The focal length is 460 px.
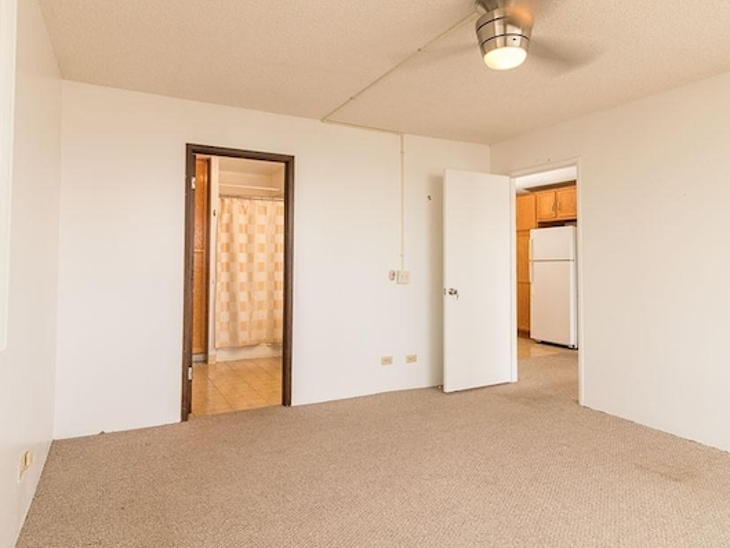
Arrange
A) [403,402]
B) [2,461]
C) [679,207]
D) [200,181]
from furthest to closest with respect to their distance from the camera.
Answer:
1. [200,181]
2. [403,402]
3. [679,207]
4. [2,461]

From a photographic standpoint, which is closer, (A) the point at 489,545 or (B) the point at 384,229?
(A) the point at 489,545

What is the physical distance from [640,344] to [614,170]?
1319 millimetres

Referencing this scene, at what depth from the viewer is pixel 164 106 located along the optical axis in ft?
10.9

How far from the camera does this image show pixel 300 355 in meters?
3.75

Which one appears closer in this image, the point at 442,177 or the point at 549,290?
the point at 442,177

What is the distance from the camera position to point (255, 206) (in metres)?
5.66

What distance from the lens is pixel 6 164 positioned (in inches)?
43.3

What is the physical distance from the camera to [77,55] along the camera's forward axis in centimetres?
271

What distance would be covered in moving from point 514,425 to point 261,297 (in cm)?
348

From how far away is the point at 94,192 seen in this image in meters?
3.10

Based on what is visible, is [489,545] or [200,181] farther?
[200,181]

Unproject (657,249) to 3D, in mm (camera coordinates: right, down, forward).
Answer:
(2062, -174, 3204)

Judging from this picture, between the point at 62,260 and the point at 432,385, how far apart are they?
10.3 ft

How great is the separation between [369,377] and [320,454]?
132cm

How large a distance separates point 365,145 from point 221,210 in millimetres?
2272

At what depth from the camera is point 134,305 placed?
10.5 feet

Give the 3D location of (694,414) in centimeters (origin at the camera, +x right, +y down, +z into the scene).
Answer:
(218, 93, 298)

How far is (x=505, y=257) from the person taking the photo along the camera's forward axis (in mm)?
4447

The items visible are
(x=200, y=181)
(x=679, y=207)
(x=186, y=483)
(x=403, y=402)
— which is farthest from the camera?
(x=200, y=181)

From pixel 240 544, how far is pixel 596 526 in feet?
5.00

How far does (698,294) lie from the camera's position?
9.73ft

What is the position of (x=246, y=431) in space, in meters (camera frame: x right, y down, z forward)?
(-0.82, 1.09, 3.16)
